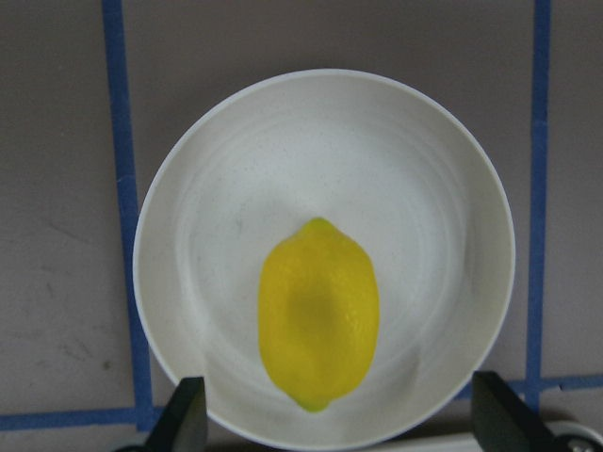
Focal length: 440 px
The sideways and vertical offset from the gripper's axis to the lemon is 5 millimeters to the left and 15 millimeters up.
Along where the gripper points, the separation between its tips and the lemon is 31 millimeters.
